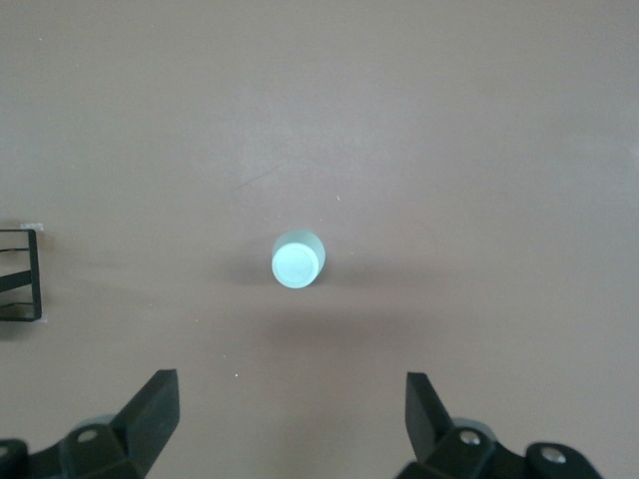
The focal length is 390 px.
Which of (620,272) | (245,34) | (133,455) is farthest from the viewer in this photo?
(620,272)

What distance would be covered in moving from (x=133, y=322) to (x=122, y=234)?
0.427 feet

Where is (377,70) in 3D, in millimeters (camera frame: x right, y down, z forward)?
(76, -232, 522)

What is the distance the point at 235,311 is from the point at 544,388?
0.477 metres

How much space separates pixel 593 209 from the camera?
0.546 metres

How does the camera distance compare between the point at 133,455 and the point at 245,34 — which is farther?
the point at 245,34

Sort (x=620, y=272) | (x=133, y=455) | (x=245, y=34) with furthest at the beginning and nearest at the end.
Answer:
(x=620, y=272)
(x=245, y=34)
(x=133, y=455)

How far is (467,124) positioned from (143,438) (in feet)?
1.751

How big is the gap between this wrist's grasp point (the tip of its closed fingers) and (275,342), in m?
0.415

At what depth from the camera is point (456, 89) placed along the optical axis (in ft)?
1.724

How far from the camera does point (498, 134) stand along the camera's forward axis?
0.533 meters

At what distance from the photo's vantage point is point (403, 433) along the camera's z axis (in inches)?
22.97

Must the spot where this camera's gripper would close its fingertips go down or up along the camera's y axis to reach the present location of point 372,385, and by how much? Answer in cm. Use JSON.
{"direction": "down", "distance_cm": 15.6}

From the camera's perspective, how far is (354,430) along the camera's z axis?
582 mm

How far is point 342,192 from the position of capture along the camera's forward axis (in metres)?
0.540

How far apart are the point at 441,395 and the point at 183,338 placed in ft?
1.289

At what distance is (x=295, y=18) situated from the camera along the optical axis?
20.19 inches

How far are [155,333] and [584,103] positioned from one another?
689 mm

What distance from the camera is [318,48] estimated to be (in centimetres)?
51.8

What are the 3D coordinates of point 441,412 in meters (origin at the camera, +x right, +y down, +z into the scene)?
(0.037, 0.053, 0.118)

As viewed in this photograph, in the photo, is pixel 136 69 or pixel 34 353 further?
pixel 34 353

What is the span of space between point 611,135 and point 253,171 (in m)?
0.502

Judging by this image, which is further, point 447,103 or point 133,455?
point 447,103

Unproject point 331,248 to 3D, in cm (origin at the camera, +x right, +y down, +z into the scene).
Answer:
(1.4, 1.1, 54.9)

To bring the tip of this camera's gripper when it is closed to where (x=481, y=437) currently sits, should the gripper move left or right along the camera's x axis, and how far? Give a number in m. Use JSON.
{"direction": "right", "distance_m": 0.054}

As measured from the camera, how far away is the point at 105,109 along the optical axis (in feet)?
1.719

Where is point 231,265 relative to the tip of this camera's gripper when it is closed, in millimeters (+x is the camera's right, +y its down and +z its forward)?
(-119, -24, 387)
